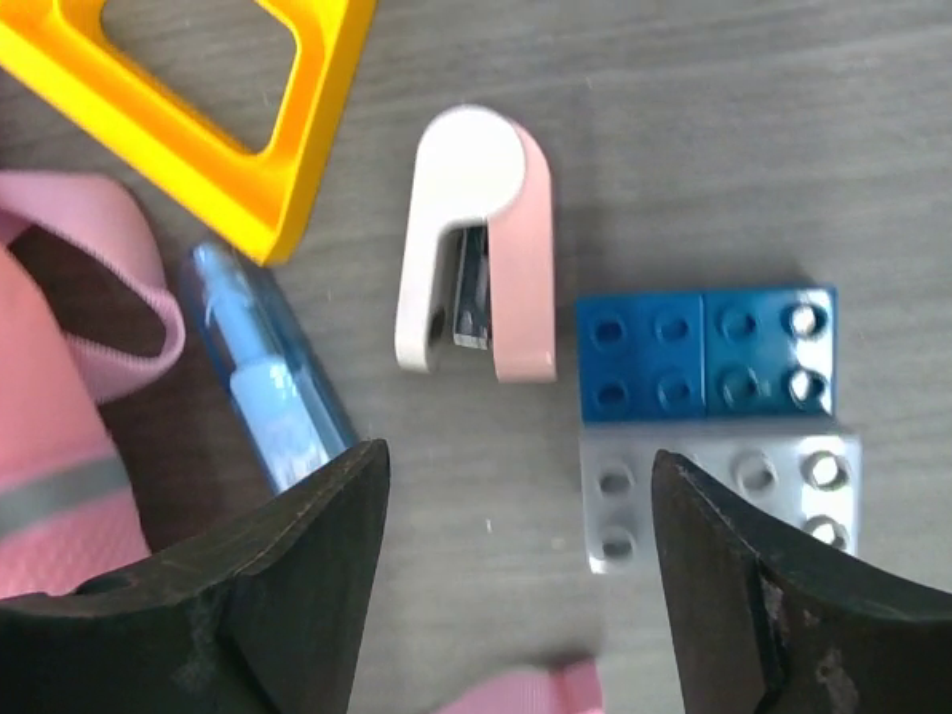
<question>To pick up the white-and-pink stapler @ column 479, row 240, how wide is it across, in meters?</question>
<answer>I'd estimate 0.04m.</answer>
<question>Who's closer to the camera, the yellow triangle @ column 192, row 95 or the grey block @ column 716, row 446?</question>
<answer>The grey block is the nearer one.</answer>
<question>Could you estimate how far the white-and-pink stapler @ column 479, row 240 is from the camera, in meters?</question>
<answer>Approximately 0.17m.</answer>
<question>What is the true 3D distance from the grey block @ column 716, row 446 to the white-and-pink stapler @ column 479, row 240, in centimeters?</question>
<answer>Estimated: 7cm.</answer>
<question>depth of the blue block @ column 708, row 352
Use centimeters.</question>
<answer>Somewhere near 17cm.</answer>
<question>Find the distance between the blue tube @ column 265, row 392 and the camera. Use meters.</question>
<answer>Approximately 0.19m.</answer>
